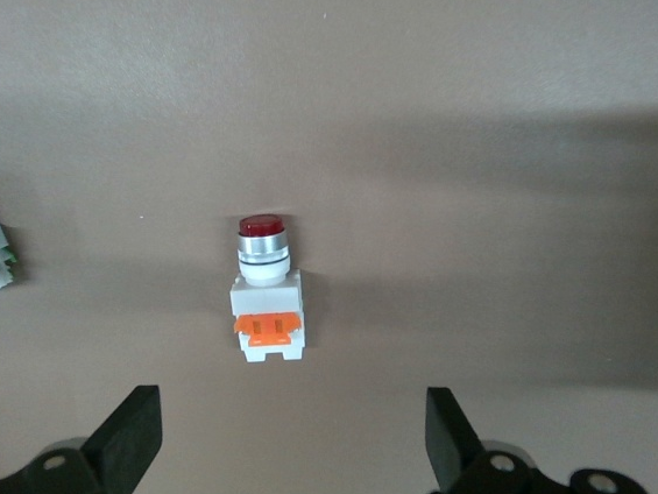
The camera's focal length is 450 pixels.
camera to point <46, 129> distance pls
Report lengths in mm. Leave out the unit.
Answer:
241
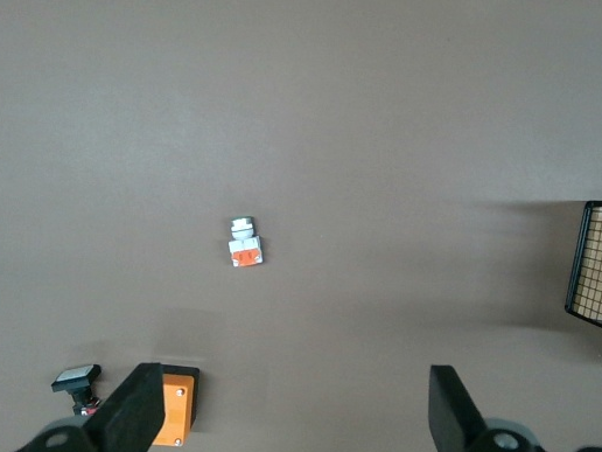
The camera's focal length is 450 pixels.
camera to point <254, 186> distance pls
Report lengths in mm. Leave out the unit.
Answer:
608
